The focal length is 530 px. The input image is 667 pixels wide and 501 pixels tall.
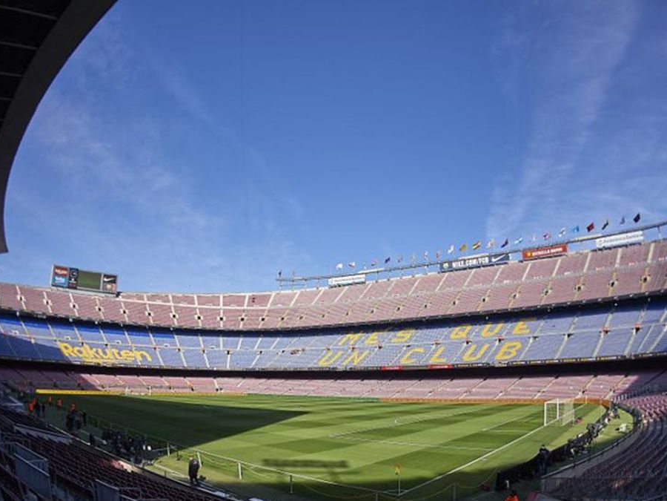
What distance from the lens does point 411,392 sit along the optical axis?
199 ft

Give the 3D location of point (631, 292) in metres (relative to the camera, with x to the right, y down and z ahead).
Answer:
(33.99, 4.82, 58.78)

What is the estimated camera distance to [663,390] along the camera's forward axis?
40365mm

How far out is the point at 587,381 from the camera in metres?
51.9

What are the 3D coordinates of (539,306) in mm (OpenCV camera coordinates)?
(25743, 7054, 64984)

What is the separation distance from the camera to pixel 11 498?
307 inches

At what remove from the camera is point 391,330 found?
7741 centimetres

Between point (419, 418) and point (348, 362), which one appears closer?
point (419, 418)

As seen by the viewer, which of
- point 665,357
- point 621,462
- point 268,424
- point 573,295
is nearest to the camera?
point 621,462

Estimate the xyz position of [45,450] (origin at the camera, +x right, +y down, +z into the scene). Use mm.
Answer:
(-9396, 6527, 17643)

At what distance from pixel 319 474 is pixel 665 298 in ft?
165

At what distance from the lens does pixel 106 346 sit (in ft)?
250

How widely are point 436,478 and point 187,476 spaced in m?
10.4

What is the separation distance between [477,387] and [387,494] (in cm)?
4137

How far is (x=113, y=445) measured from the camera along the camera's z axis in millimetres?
26184

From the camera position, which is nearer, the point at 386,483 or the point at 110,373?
the point at 386,483

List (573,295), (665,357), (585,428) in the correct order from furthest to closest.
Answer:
(573,295) → (665,357) → (585,428)

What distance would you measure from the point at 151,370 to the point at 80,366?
9.66 m

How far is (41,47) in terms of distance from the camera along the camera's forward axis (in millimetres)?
16996

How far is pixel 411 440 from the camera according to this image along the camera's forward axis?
31167 mm

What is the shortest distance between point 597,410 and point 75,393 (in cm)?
5369

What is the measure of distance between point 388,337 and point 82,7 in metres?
65.3

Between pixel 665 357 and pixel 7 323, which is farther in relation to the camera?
pixel 7 323
